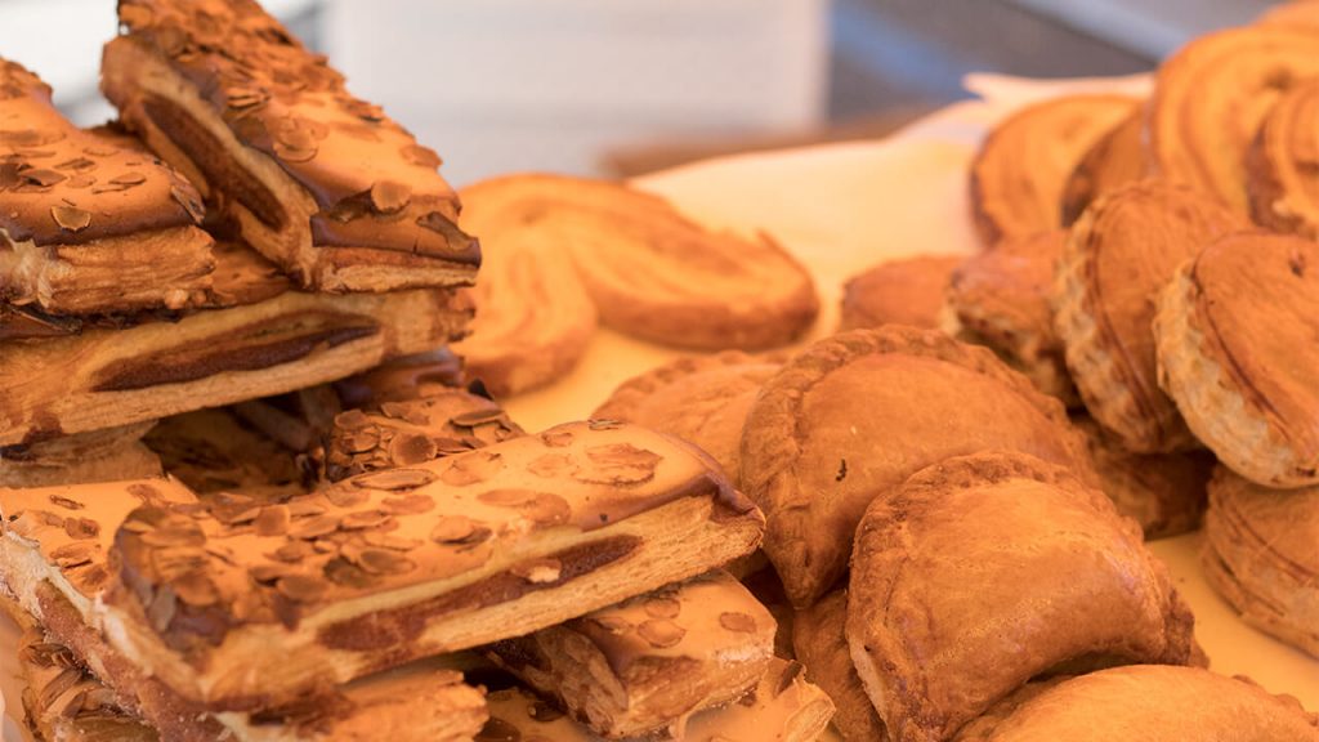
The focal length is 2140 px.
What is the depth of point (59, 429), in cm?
48.4
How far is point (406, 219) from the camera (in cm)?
49.5
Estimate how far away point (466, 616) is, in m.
0.414
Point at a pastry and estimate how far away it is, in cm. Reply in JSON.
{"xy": [415, 561], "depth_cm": 40.9}
